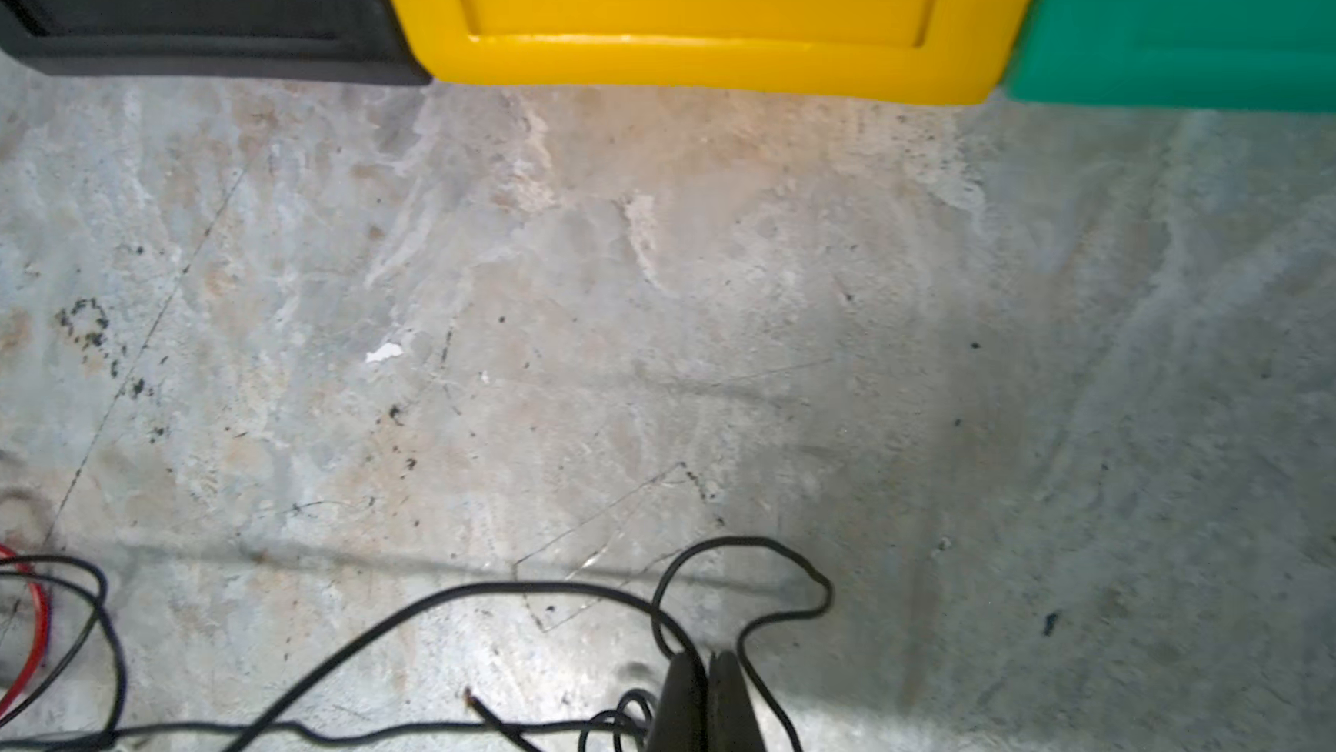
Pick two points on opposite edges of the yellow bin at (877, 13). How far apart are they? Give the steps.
Real size ≈ 11.8 cm
Edge pixels: (398, 16), (1022, 16)
Size in pixels = 1022 - 398 = 624 px
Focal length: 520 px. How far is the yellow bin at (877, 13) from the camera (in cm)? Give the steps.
Depth = focal length * real size / size in pixels = 520 * 11.8 / 624 = 9.8 cm
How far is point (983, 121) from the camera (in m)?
0.124
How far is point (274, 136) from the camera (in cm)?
15.6
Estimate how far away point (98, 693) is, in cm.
15.6
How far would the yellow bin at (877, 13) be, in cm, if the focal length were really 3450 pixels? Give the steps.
Depth = focal length * real size / size in pixels = 3450 * 11.8 / 624 = 65.2 cm
